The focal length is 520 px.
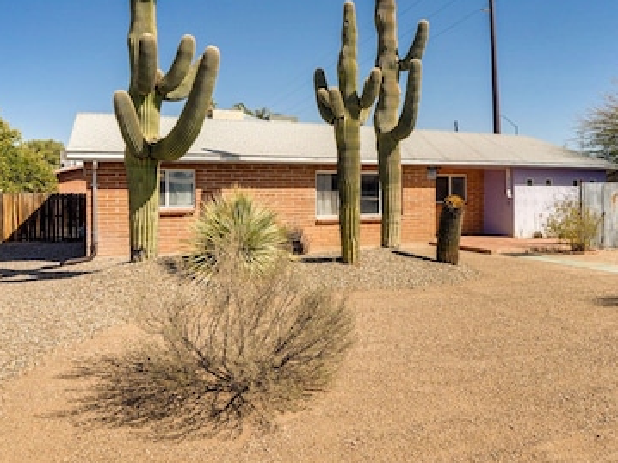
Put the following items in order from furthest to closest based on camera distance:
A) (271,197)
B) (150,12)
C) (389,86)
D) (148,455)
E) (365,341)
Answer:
1. (271,197)
2. (389,86)
3. (150,12)
4. (365,341)
5. (148,455)

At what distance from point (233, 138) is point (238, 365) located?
1269cm

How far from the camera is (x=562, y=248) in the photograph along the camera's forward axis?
1495 cm

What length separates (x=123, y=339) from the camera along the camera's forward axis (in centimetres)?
641

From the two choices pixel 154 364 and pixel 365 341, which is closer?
pixel 154 364

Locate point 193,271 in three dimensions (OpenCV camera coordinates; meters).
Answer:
(-2.06, 0.70, 9.52)

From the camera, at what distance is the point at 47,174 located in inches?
1485

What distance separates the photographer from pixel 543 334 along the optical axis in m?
6.38

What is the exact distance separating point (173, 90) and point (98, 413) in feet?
24.9

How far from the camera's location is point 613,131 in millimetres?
21336

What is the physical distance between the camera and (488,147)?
763 inches

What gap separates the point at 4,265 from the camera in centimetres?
1294

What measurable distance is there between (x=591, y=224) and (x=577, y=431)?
1238cm

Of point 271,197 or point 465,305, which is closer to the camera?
point 465,305

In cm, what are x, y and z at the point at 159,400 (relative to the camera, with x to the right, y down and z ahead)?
(-125, 142, 452)

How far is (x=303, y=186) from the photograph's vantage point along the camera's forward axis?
15101mm

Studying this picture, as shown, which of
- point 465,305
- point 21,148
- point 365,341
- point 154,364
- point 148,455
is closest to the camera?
point 148,455

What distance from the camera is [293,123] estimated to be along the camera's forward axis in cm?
2030

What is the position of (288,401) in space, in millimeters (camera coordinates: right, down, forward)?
(-162, 1445, 4484)

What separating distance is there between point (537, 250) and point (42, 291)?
12.5 meters

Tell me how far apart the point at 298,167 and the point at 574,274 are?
7855 millimetres

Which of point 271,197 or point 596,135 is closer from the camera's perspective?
point 271,197

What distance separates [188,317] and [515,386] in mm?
3053
